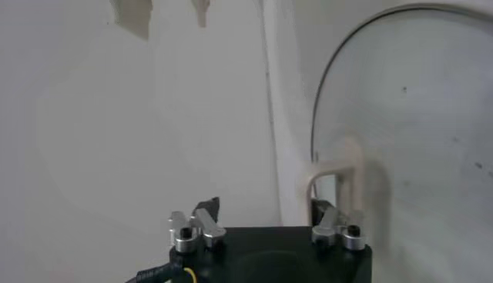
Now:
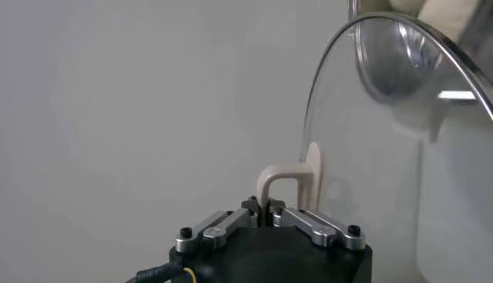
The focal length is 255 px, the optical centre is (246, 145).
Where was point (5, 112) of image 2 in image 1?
out of view
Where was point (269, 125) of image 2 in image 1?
[103, 90]
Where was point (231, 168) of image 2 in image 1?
[64, 144]
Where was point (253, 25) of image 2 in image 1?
out of view
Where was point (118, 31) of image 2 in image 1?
out of view
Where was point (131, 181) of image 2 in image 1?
out of view
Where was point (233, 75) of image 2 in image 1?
[45, 29]
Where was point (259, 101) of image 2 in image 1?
[86, 61]
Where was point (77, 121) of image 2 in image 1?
out of view
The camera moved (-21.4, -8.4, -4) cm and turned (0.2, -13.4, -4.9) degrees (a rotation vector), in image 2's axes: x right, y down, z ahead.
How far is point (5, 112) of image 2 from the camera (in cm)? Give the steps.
Match in image 1: out of view, so can't triangulate
Depth ≈ 70.9 cm
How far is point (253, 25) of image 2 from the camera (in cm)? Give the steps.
Match in image 1: out of view, so can't triangulate
Depth ≈ 57.4 cm
